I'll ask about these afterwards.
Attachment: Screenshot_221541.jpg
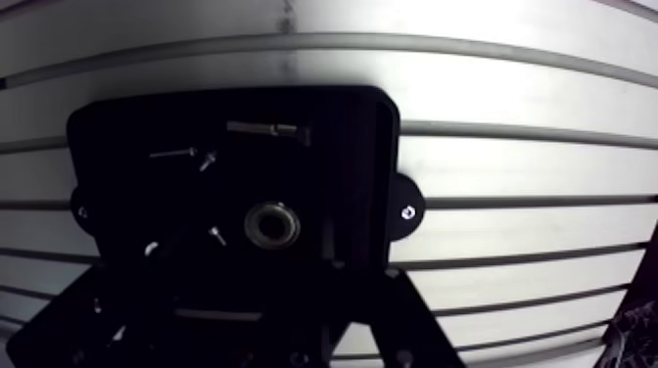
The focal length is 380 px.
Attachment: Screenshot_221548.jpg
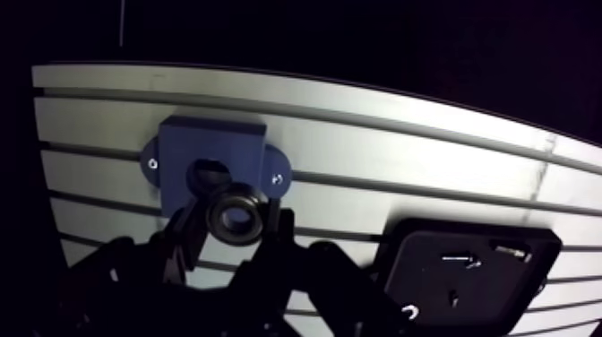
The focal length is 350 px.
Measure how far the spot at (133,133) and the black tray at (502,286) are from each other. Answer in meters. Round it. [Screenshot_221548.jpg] Somewhere around 0.40 metres.
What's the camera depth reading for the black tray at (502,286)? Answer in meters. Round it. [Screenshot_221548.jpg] The black tray at (502,286) sits about 0.32 metres away.
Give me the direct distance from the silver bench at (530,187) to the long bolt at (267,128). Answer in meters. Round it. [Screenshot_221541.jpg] Just about 0.18 metres.
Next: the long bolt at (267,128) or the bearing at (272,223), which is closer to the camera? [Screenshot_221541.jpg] The long bolt, by the look of it.
